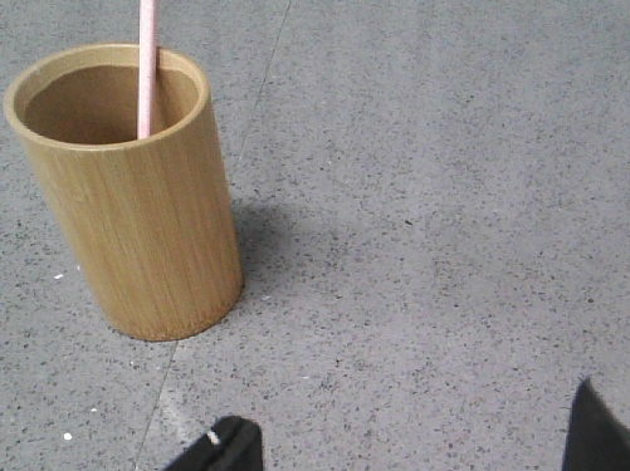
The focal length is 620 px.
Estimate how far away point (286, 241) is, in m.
0.396
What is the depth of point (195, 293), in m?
0.322
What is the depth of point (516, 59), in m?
0.557
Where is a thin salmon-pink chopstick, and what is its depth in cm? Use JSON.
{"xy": [145, 70], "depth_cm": 28.6}
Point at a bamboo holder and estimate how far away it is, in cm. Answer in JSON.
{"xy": [132, 187], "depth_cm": 25.8}
